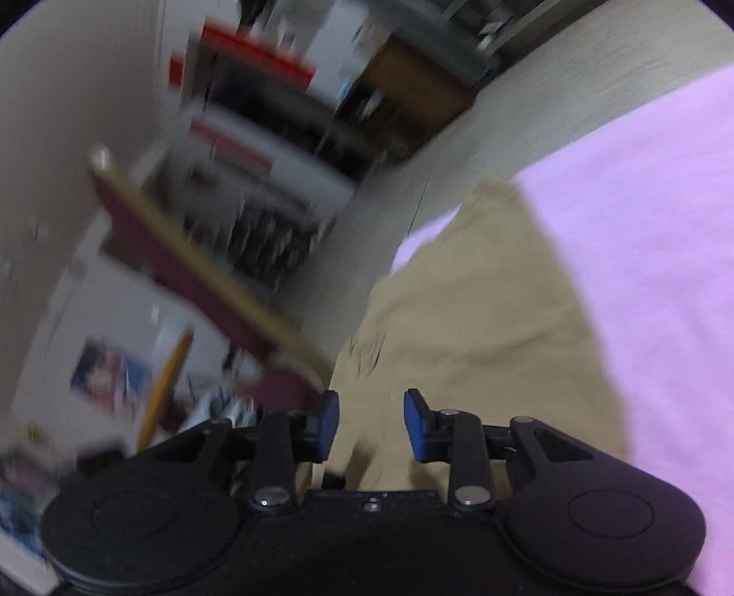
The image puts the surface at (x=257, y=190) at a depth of 3.369m.
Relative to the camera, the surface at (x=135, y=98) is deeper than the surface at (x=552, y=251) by 2.036m.
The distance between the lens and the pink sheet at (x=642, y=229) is 0.107m.
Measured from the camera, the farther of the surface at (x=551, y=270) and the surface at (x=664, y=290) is the surface at (x=551, y=270).
